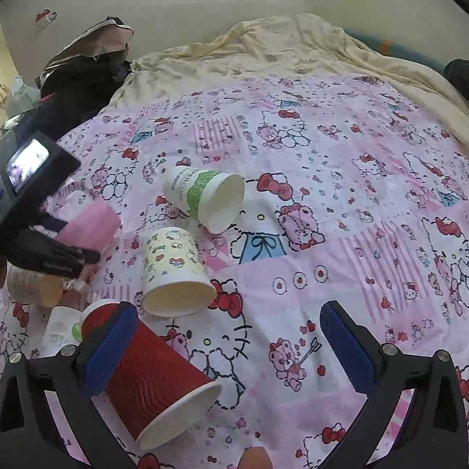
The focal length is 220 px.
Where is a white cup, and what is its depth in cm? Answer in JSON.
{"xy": [210, 196], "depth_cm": 22.6}
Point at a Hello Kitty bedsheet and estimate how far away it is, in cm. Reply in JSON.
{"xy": [366, 209], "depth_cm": 23.7}
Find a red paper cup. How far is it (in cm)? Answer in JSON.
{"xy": [158, 393], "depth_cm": 11.0}
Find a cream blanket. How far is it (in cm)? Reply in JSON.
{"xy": [206, 67], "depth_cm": 75.6}
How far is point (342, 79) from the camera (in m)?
0.529
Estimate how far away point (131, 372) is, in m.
0.123
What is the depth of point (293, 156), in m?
0.313
